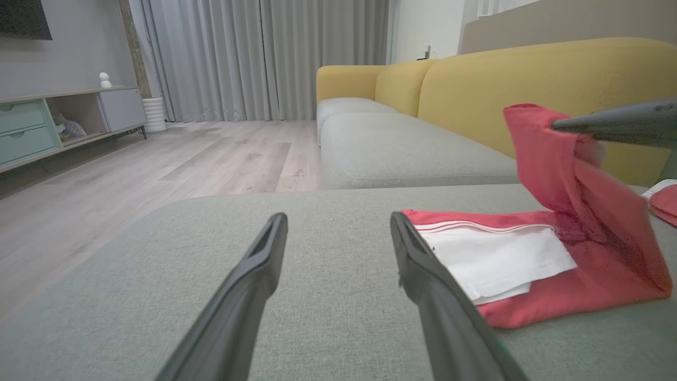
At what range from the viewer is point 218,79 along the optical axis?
329.3cm

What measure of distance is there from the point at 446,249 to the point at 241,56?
3.734 meters

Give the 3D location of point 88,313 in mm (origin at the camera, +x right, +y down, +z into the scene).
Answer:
(-232, 103, 228)

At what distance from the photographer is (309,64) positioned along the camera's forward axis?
3309 mm

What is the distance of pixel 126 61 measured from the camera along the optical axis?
260.9cm

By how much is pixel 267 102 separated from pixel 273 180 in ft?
7.732

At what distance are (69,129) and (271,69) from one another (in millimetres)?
2203

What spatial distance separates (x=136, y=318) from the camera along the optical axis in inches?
8.57

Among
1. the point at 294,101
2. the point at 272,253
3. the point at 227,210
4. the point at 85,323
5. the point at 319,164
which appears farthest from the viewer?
the point at 294,101

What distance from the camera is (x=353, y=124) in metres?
1.141

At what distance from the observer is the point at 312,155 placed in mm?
1995

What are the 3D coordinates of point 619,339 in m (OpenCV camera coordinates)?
(0.222, 0.109, 0.189)

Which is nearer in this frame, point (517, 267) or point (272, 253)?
point (272, 253)

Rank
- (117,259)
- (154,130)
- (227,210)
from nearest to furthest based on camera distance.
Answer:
(117,259) → (227,210) → (154,130)

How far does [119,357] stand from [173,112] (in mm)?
4020

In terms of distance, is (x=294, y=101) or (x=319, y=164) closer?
(x=319, y=164)

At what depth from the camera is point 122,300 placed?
0.238 metres

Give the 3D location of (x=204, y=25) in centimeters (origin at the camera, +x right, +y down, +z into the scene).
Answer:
(-160.7, -212.7, 302.4)

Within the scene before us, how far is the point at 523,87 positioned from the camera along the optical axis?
77.1cm

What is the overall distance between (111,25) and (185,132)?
3.908 ft

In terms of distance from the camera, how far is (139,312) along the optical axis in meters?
0.223

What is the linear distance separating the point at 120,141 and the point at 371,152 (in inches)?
111.22

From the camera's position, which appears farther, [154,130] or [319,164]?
[154,130]
